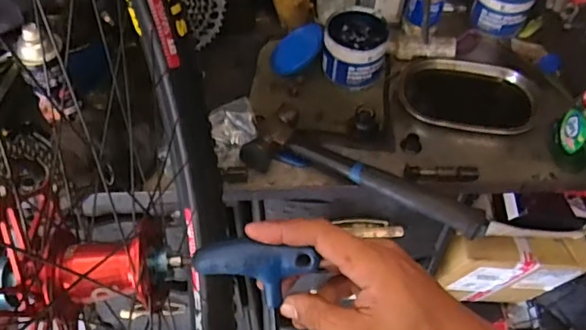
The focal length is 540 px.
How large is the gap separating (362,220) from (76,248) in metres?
0.556

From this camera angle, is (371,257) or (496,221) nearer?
(371,257)

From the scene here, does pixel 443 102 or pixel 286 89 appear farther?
pixel 443 102

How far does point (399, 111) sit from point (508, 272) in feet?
1.592

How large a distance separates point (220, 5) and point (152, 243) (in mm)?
591

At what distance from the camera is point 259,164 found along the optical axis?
77.7 centimetres

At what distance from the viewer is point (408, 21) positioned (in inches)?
38.11

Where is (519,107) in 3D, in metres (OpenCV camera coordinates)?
(0.437, -0.111, 1.042)

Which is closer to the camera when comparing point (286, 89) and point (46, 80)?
point (46, 80)

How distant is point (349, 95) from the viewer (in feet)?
2.860

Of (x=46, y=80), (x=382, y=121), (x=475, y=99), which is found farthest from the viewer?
(x=475, y=99)

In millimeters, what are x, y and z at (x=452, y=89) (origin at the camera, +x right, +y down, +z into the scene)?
(338, -158, 1144)

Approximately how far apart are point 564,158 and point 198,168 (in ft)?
1.750

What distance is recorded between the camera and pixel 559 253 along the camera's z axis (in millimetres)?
1125

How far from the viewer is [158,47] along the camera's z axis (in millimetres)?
590

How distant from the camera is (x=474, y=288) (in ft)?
3.967

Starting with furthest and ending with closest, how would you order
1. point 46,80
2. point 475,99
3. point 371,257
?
point 475,99 → point 46,80 → point 371,257

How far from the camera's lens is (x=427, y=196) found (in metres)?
0.706

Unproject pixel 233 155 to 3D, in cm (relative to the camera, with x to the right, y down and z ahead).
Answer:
(-8.9, -1.3, 80.7)

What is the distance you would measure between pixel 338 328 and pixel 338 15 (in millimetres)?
645

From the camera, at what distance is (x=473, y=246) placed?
3.655 feet

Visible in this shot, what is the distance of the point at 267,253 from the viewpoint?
35.9 centimetres

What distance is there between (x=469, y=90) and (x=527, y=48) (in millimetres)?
186
